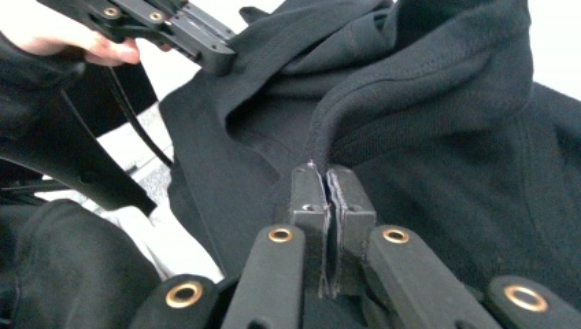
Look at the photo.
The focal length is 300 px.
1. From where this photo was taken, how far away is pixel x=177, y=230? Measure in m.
Roughly 0.265 m.
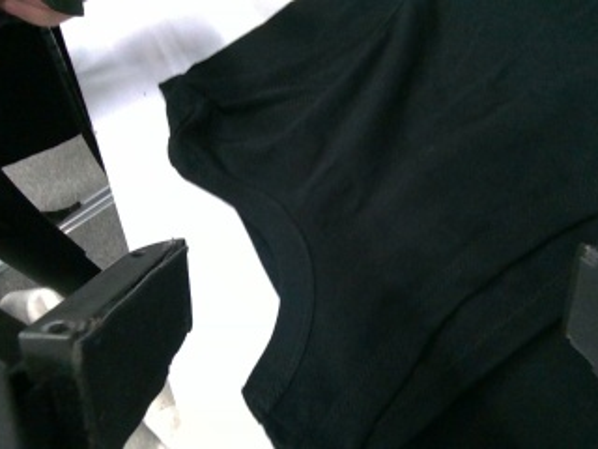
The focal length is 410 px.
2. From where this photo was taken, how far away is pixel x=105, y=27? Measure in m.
Roughly 0.407 m.
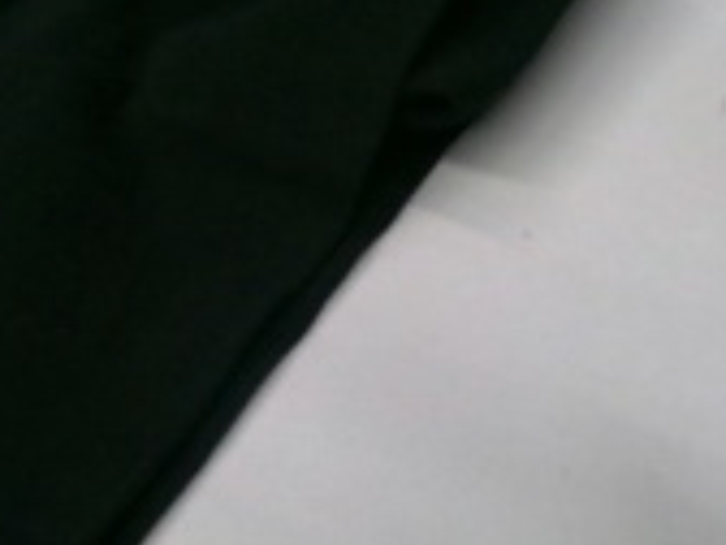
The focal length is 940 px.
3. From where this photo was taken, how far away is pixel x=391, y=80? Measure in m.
Roughly 0.218 m.
